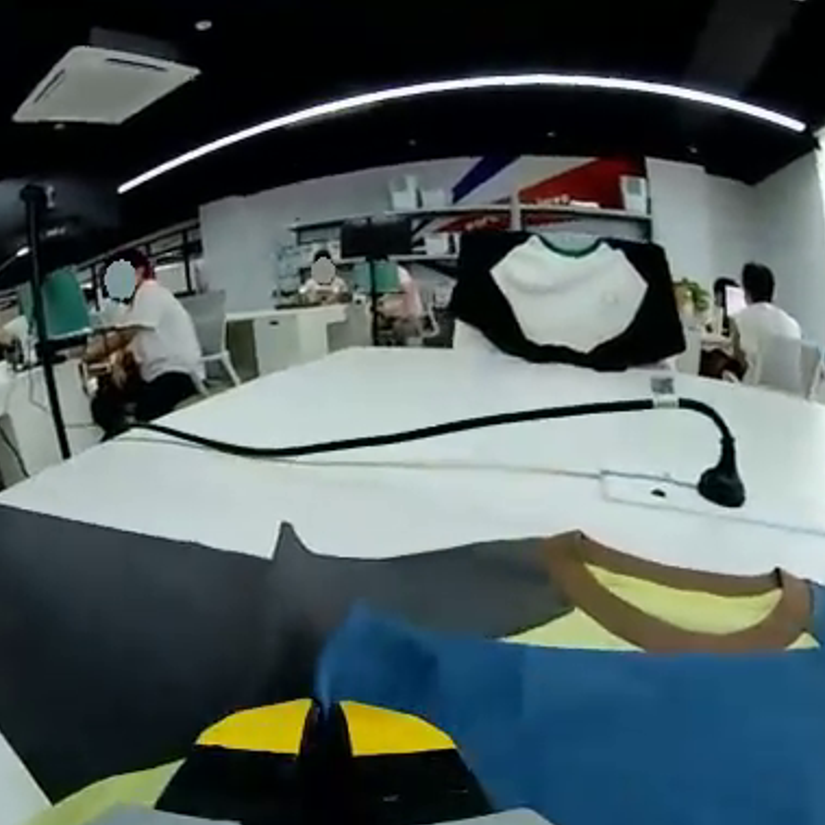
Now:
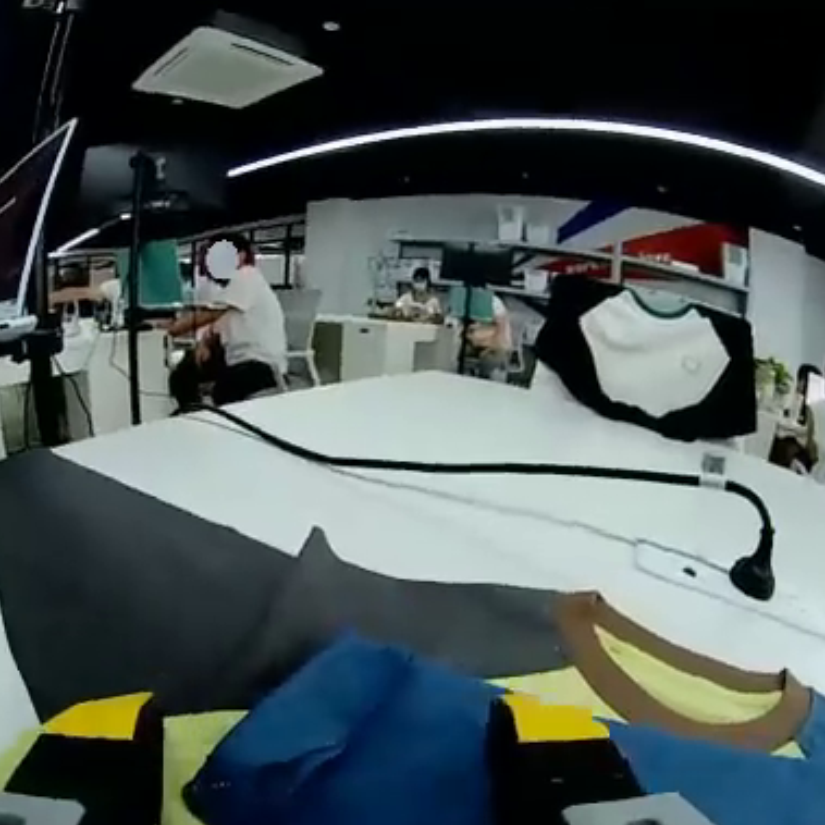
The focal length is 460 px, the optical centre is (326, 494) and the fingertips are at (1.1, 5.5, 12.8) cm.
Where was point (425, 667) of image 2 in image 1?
[436, 642]
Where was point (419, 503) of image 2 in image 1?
[375, 479]
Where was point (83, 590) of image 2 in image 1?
[54, 639]
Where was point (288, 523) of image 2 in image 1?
[253, 525]
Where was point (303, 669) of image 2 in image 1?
[319, 670]
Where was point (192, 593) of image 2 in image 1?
[172, 618]
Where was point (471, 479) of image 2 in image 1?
[420, 445]
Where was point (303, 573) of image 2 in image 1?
[282, 574]
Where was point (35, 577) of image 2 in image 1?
[2, 637]
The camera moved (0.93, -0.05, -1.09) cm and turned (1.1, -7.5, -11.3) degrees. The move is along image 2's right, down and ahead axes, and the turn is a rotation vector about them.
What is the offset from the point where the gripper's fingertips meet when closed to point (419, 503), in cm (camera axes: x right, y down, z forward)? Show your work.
Match in image 1: (375, 479)
Lens distortion: small
With the camera's turn undone = (375, 479) rotated by (-1.1, 7.5, 11.3) degrees = (438, 504)
Disparity in x = 438 - 419 = 19 px
Pixels from centre = 438 - 326 = 112 px
Depth = (focal length * move right - pixels from centre * move ahead) / disparity = (460 * 0.93 - 112 * (-1.09)) / 19 = (427.8 - (-122.08)) / 19 = 549.88 / 19 = 28.9 cm
Right of the camera = (x - centre x) * depth / focal length = (419 - 326) * 28.9 / 460 = 5.8 cm
Down from the camera = (y - centre y) * depth / focal length = (503 - 494) * 28.9 / 460 = 0.6 cm
From the fingertips = (right, down, depth) - fingertips = (5.8, 0.6, 28.9) - (1.1, 5.5, 12.8) = (4.7, -4.9, 16.1) cm
If I closed now, would that point be between the fingertips? no
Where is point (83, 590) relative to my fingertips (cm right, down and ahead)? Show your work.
Match in image 1: (54, 639)
Lens distortion: too large to triangulate
Estimated depth: about 18.8 cm
Right of the camera: about -11.2 cm
Down from the camera: about 4.5 cm
From the fingertips = (right, down, depth) - fingertips = (-11.2, 4.5, 18.8) - (1.1, 5.5, 12.8) = (-12.3, -1.0, 6.0) cm
If I closed now, would that point be between the fingertips? no
